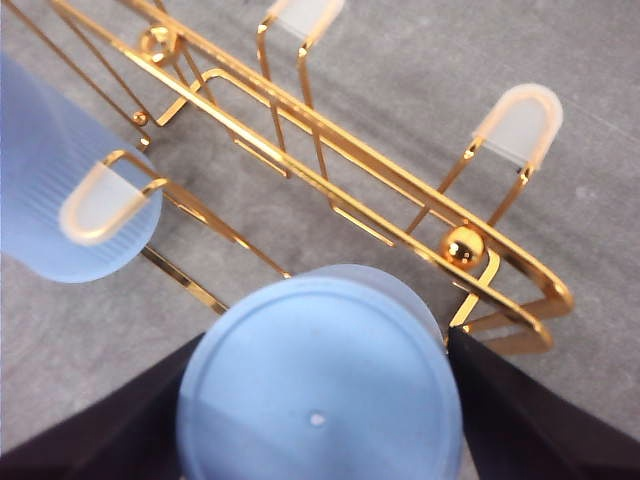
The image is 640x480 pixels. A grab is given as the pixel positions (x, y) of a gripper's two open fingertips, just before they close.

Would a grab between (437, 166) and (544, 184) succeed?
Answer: Yes

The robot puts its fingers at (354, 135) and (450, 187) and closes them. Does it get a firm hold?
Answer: No

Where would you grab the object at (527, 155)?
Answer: [[441, 136], [548, 202]]

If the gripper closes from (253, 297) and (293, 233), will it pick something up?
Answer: Yes

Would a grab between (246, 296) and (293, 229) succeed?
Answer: Yes

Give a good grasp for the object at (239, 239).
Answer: [[225, 258], [250, 221]]

